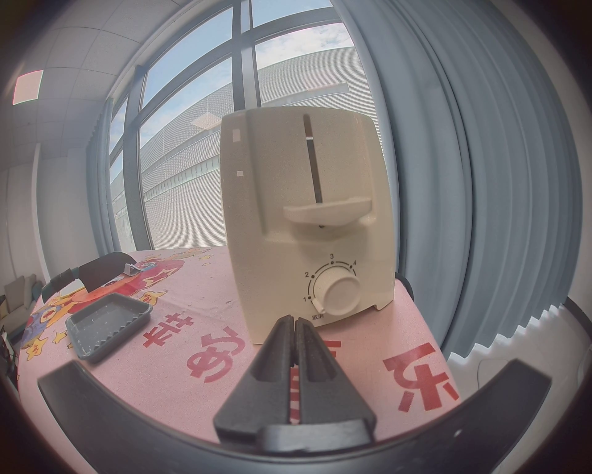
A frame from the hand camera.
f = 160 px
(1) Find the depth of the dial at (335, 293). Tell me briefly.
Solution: From where the picture was taken, the dial at (335, 293) is about 3.6 inches away.
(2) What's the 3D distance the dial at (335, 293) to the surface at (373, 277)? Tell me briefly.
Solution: The distance of the dial at (335, 293) from the surface at (373, 277) is about 1.5 inches.
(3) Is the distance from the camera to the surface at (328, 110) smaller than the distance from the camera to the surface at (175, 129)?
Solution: yes
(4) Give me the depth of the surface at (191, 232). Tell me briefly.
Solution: The surface at (191, 232) sits 41.2 inches from the camera.
